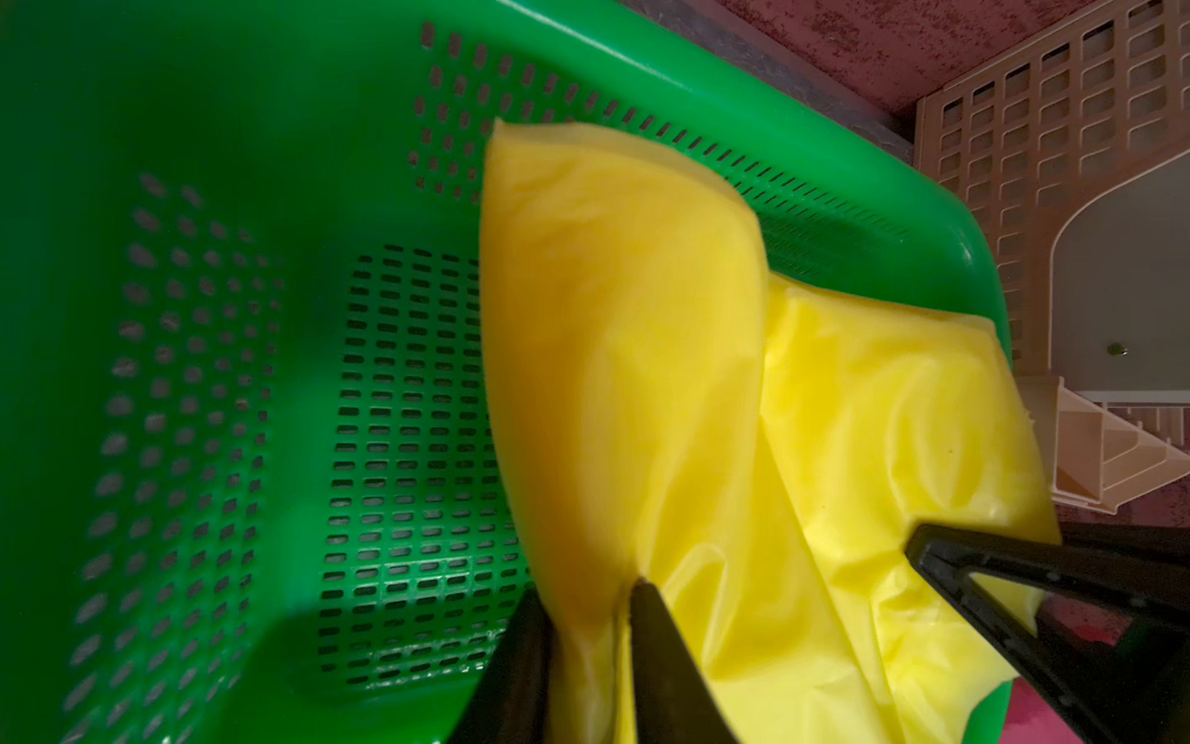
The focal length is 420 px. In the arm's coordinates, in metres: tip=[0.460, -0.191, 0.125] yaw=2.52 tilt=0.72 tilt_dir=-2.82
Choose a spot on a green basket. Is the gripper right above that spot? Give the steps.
Green basket: pixel (266, 577)
Going straight down, the gripper lands at: (591, 604)
Gap right in the image ≈ -0.078 m
Gap up in the image ≈ -0.013 m (measured parallel to the ground, though from here the point appears above the landing spot)
Image right, in the arm's axes = (cos(yaw), sin(yaw)) = (cos(2.52), sin(2.52)) = (-0.813, 0.582)
Image up, in the arm's axes = (-sin(yaw), cos(yaw)) = (-0.582, -0.813)
Move = gap right · image right + gap up · image up = -0.078 · (-0.813, 0.582) + (-0.013) · (-0.582, -0.813) = (0.071, -0.035) m
Target = tip + move = (0.460, -0.191) + (0.071, -0.035) = (0.531, -0.226) m
Distance to move = √(0.071² + (-0.035)²) = 0.079 m
Lined up (within 0.02 m)? 0.079 ≥ 0.02, so no
